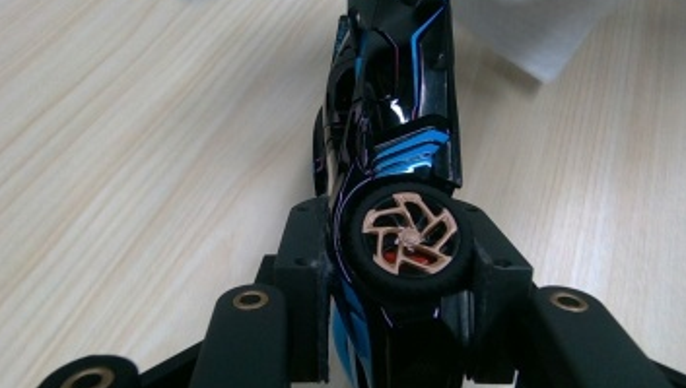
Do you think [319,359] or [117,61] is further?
[117,61]

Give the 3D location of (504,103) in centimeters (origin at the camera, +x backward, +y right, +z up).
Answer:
(-17.6, 6.7, 3.8)

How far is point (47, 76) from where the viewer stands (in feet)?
0.662

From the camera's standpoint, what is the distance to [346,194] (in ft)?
0.274

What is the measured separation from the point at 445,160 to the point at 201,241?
0.099 m

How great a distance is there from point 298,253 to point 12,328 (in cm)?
12.2

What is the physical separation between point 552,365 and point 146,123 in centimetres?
17.7

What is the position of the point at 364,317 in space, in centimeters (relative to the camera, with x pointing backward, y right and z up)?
(-7.6, 0.4, -2.2)

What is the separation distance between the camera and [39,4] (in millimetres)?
234

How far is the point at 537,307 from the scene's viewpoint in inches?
2.64

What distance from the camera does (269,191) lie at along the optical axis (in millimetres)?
159

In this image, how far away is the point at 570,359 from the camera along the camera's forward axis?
55mm

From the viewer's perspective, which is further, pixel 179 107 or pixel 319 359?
pixel 179 107

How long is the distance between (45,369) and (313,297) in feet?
0.362

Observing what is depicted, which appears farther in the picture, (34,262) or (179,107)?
(179,107)

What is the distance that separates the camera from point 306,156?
0.167 meters

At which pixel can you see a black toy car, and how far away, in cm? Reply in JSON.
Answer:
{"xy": [391, 117], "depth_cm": 8.8}

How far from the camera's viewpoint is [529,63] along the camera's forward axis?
0.173 meters
